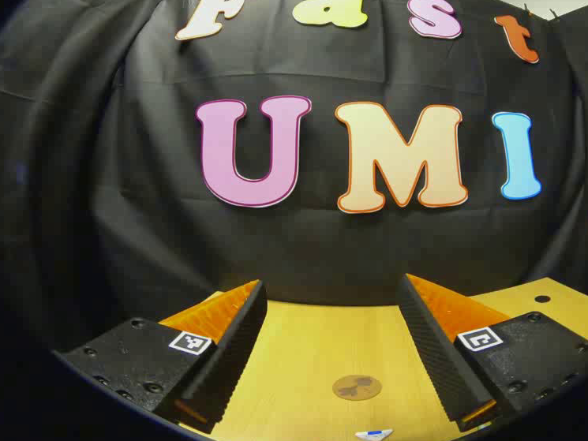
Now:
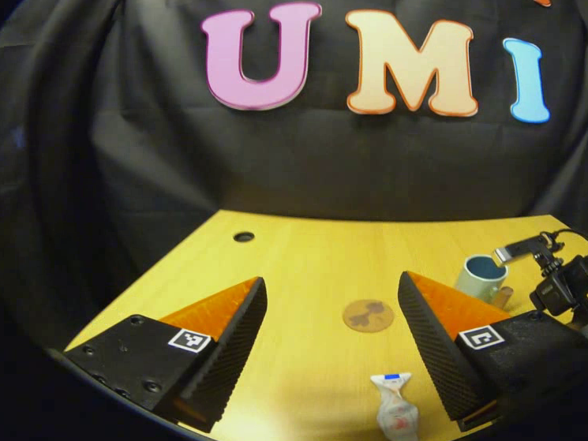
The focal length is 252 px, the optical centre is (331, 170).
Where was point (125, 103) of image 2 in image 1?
[124, 182]
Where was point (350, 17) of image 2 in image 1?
[339, 111]
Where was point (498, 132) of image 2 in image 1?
[489, 215]
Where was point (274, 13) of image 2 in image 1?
[265, 106]
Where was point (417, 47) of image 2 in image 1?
[406, 140]
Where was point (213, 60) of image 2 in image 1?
[208, 153]
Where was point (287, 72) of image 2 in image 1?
[279, 173]
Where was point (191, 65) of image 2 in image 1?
[187, 152]
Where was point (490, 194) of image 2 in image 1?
[483, 271]
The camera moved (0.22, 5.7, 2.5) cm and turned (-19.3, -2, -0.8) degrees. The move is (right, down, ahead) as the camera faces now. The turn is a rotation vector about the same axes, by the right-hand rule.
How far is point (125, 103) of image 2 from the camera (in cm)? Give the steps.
Match in image 1: (124, 182)
Lens distortion: too large to triangulate
Estimated depth ≈ 53.1 cm
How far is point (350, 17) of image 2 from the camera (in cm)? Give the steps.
Match in image 1: (339, 111)
Lens distortion: too large to triangulate
Estimated depth ≈ 50.2 cm
